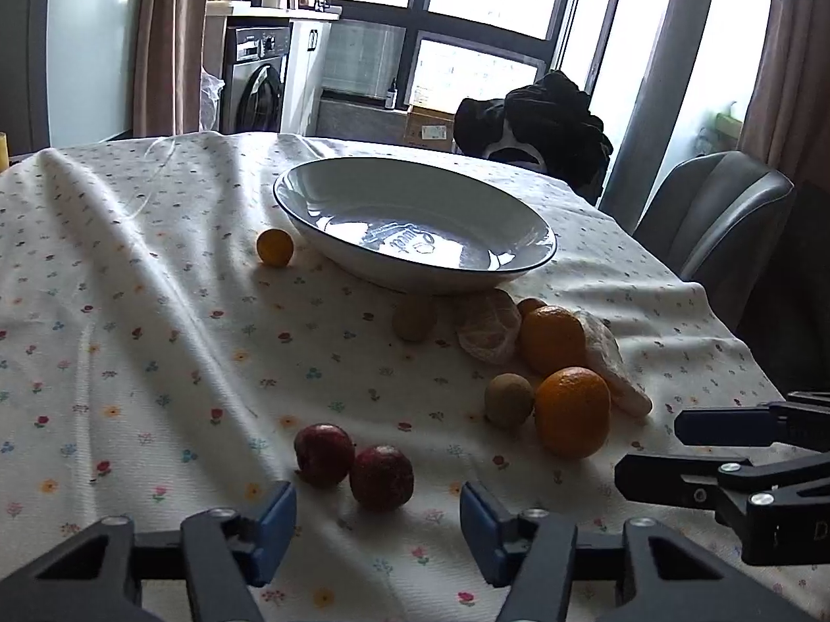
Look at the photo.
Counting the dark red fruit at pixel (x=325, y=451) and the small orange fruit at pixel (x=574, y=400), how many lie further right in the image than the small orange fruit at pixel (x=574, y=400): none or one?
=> none
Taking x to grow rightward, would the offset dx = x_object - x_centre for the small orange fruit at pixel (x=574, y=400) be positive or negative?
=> positive
